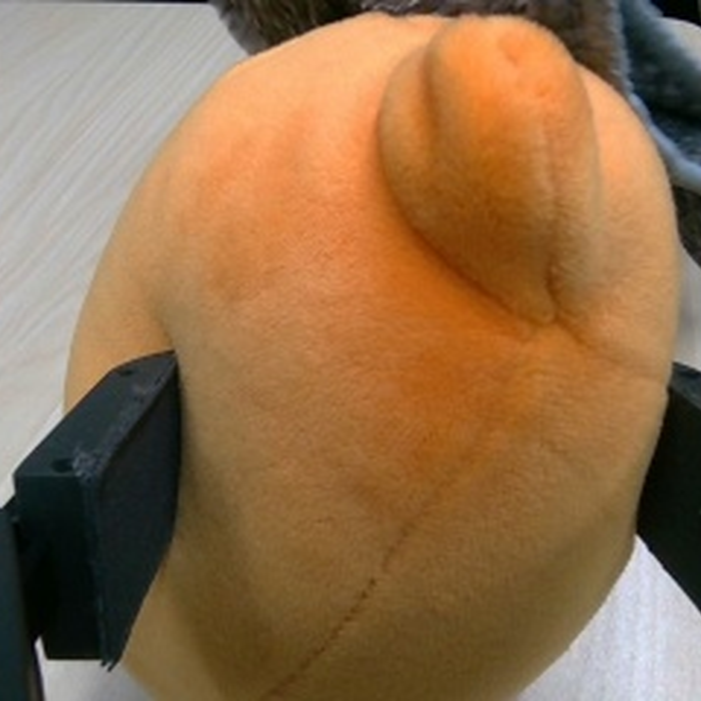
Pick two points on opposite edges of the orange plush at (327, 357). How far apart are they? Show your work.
True size: about 8.6 cm
Edges: (71, 357), (670, 357)
Size in the image = 670 - 71 = 599 px
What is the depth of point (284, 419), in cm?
7.5
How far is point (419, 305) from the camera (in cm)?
7.1
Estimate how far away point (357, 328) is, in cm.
7.2
